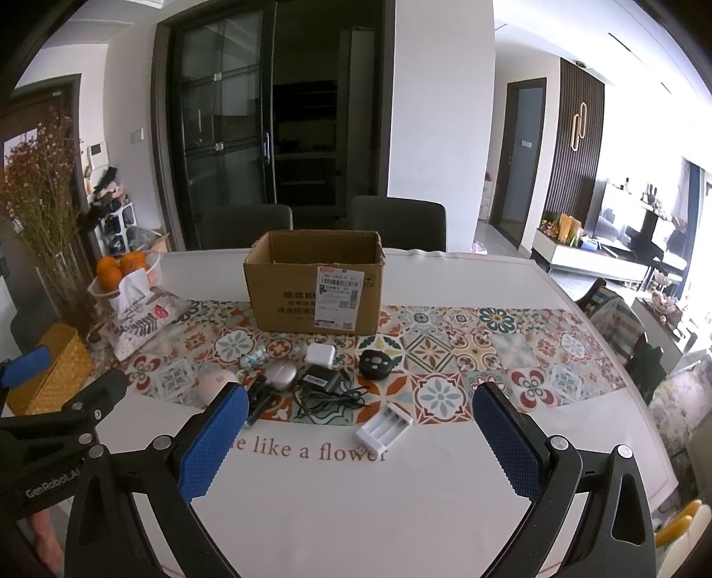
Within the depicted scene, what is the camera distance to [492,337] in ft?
1.706

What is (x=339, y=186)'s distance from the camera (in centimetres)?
174.6

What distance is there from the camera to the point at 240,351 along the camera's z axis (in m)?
0.474

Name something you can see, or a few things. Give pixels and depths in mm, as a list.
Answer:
- tiled runner (512, 351): 488 mm
- white table (444, 511): 260 mm

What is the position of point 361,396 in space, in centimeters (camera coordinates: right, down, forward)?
(0.3, 13.9, 40.7)

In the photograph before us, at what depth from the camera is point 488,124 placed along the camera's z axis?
123.3 centimetres

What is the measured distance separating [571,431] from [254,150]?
192.6 centimetres

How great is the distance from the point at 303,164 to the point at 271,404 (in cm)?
271.1

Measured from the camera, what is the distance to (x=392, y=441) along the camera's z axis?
0.342 meters

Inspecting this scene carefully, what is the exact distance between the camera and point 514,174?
3049 millimetres

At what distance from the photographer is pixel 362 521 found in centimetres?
25.3

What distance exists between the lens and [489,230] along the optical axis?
3.269 meters

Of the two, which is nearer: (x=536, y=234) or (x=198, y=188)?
(x=198, y=188)

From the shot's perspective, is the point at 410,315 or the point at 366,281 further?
the point at 410,315

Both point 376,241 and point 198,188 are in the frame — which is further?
point 198,188

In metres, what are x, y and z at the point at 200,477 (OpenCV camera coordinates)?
(-0.050, 0.054, 0.063)

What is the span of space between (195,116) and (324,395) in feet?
6.343

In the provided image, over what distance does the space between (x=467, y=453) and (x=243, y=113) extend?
1.914 m
